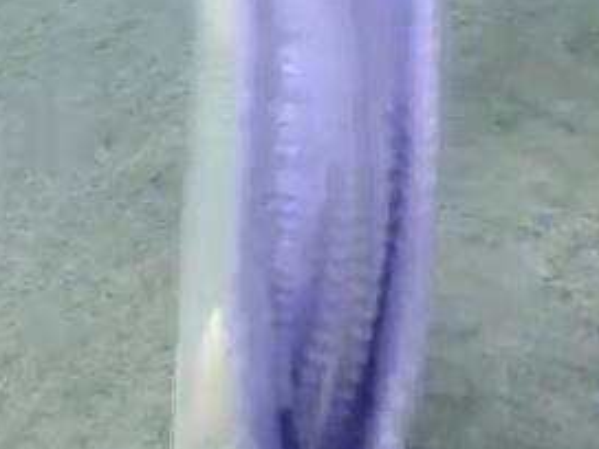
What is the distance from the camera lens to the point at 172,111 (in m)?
0.406

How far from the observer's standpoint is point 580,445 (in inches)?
10.91

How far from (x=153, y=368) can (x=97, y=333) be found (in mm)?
26

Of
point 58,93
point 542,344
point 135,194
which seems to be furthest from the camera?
point 58,93

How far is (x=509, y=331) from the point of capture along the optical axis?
307 millimetres

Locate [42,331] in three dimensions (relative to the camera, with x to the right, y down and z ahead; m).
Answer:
(-0.086, 0.036, 0.341)

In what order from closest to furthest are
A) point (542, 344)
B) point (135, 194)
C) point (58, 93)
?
point (542, 344)
point (135, 194)
point (58, 93)

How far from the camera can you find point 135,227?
0.366 m

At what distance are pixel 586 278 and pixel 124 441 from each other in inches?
6.10

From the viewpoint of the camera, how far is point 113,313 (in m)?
0.340

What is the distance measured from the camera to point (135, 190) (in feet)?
1.245

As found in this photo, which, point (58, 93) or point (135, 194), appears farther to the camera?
point (58, 93)

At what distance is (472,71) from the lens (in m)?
0.391

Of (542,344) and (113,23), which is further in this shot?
(113,23)

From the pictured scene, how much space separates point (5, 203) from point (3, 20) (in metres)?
0.118

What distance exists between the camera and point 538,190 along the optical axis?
0.344m

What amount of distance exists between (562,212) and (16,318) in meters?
0.190

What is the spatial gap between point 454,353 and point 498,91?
0.121 metres

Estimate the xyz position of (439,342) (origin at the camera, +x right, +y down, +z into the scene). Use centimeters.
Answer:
(4.4, 3.7, 30.9)

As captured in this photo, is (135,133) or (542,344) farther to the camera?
(135,133)

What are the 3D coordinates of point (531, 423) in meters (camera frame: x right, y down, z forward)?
(0.068, 0.058, 0.285)

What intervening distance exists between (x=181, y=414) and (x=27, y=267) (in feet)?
0.301

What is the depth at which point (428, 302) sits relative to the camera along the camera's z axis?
0.320 metres
